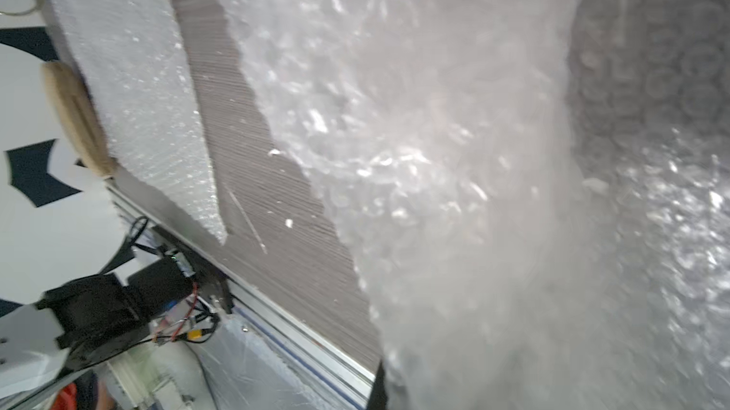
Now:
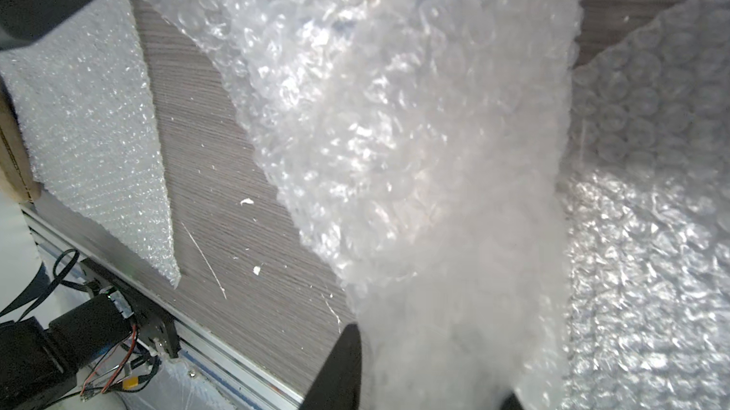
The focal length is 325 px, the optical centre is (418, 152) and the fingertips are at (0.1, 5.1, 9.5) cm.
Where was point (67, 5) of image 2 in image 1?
out of view
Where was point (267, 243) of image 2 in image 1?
[295, 193]
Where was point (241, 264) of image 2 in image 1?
[275, 218]
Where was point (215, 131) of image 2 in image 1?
[239, 82]
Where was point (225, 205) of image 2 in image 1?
[256, 159]
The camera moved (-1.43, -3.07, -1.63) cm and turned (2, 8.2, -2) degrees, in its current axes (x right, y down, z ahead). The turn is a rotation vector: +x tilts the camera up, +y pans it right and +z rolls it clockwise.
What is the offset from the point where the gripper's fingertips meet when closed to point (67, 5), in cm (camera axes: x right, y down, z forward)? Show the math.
Match in image 1: out of view, so can't triangulate
Depth by eye: about 10.5 cm
Right of the camera: about -11.4 cm
Down from the camera: about -4.5 cm
From the fingertips = (right, down, depth) - fingertips = (-11.4, -4.5, 10.5) - (0.1, 5.1, 9.5) = (-11.5, -9.6, 1.0) cm
Would closing now pinch that exact spot? no
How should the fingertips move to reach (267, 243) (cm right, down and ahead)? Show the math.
Match in image 1: (295, 193)
Lens distortion: small, but non-square pixels can throw off triangulation
Depth by eye: about 24.3 cm
Right of the camera: about -11.3 cm
Down from the camera: about 6.4 cm
From the fingertips = (right, down, depth) - fingertips = (-11.3, 6.4, 24.3) - (0.1, 5.1, 9.5) = (-11.4, 1.3, 14.8) cm
Would closing now pinch that exact spot? no
